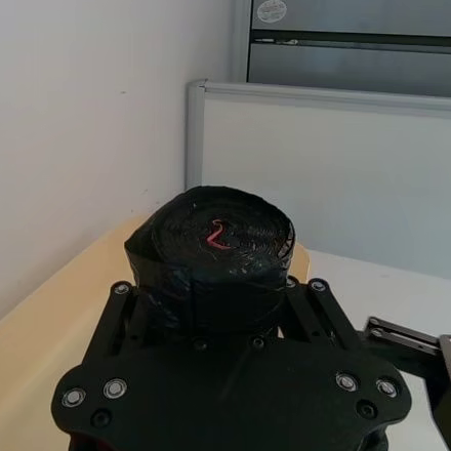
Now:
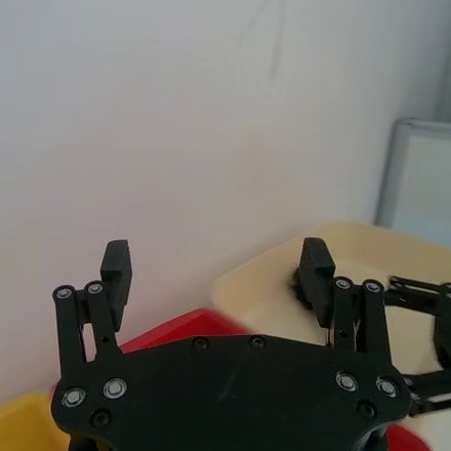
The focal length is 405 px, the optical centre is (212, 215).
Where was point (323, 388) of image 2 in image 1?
on the gripper
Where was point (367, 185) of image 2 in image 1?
[170, 151]
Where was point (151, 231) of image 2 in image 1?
out of view
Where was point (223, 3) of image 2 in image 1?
out of view
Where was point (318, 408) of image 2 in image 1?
on the gripper
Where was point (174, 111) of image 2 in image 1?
out of view
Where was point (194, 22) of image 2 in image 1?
out of view
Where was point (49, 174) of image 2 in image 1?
out of view
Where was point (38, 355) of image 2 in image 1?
out of view
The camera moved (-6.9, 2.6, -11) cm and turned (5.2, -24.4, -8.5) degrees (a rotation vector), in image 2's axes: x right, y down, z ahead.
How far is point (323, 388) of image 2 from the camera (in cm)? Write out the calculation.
Same point in image 1: it moves with the camera, so can't triangulate
Estimated depth: about 10.6 cm
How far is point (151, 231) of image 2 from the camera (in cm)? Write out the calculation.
Same point in image 1: out of view, so can't triangulate
Estimated depth: about 47.9 cm
